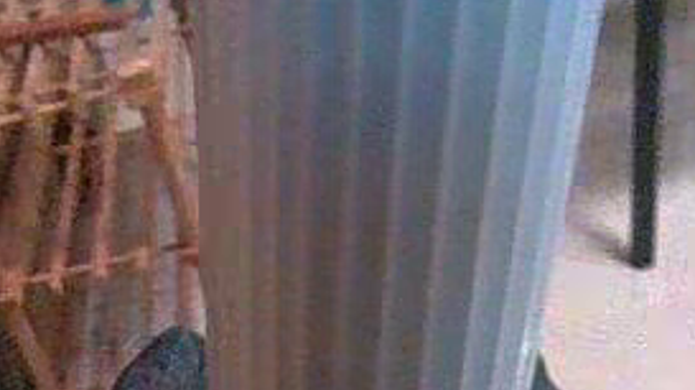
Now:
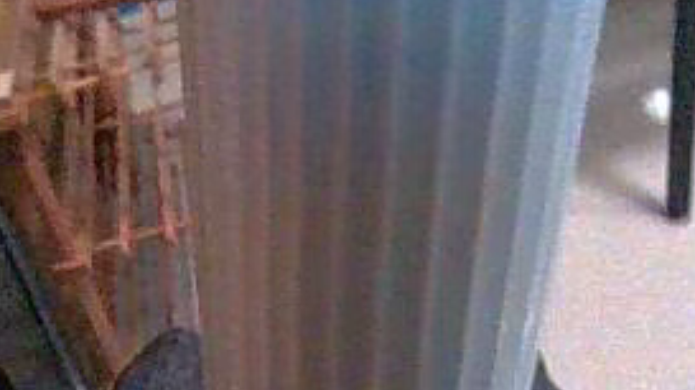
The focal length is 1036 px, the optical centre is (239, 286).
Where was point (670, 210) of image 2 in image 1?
[634, 258]
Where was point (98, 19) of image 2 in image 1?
[34, 52]
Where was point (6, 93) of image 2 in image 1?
out of view
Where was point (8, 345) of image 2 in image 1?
out of view
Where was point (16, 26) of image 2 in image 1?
out of view
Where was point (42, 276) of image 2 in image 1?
out of view
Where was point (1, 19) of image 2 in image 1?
out of view
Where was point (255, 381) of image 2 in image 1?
on the gripper
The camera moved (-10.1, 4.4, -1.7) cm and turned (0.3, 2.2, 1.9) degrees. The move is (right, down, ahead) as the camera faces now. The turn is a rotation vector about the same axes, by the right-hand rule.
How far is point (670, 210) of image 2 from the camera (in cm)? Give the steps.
Same point in image 1: (634, 258)
Lens distortion: small
Without the rotation = (634, 258) rotated by (-0.3, -2.2, -1.9) degrees = (588, 252)
Parallax in x = 588 - 670 = -82 px
Pixels from centre = 588 - 239 = 349 px
Depth = (focal length · move right - pixels from centre · move ahead) / parallax = (1036 · (-10.1) - 349 · (-1.7)) / (-82) = (-10463.6 - (-593.3)) / (-82) = -9870.3 / (-82) = 120.4 cm
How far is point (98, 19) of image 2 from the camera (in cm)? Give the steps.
Same point in image 1: (34, 52)
Lens distortion: small
Without the rotation = (34, 52) rotated by (-0.3, -2.2, -1.9) degrees = (-15, 63)
Parallax in x = -15 - 98 = -113 px
Pixels from centre = -15 - 239 = -254 px
Depth = (focal length · move right - pixels from centre · move ahead) / parallax = (1036 · (-10.1) - (-254) · (-1.7)) / (-113) = (-10463.6 - 431.8) / (-113) = -10895.4 / (-113) = 96.4 cm
